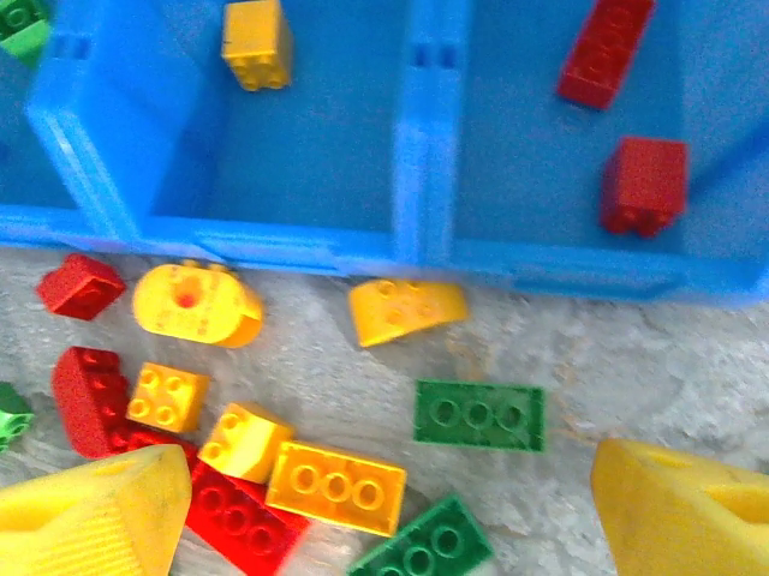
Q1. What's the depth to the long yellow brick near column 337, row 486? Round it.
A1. 23 cm

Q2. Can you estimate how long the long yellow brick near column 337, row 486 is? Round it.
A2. 7 cm

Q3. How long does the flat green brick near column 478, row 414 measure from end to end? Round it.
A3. 6 cm

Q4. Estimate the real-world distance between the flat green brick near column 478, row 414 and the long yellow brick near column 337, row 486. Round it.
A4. 8 cm

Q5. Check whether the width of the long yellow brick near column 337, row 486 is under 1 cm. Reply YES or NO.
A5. NO

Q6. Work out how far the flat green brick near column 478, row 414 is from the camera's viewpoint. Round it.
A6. 23 cm

